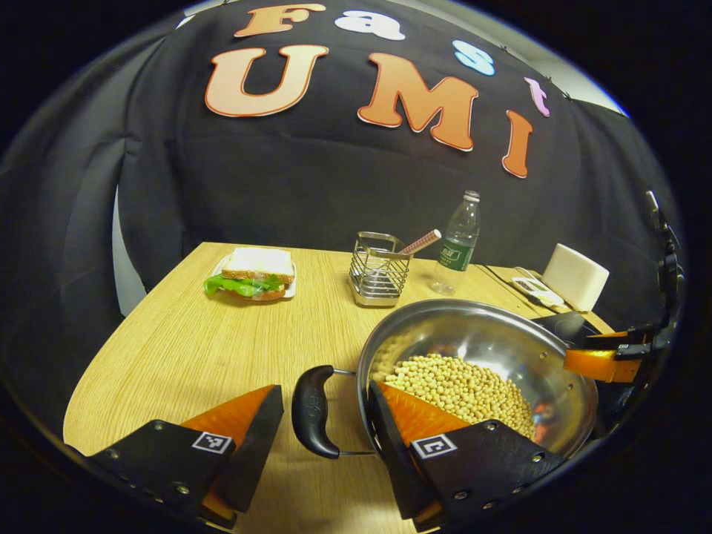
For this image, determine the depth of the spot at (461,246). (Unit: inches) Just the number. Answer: 17
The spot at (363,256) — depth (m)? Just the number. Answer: 0.41
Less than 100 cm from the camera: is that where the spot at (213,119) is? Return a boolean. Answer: true
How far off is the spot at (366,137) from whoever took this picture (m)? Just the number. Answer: 0.54
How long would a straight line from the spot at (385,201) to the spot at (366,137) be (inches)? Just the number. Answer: 8
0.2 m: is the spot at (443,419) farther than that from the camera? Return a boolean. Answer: false
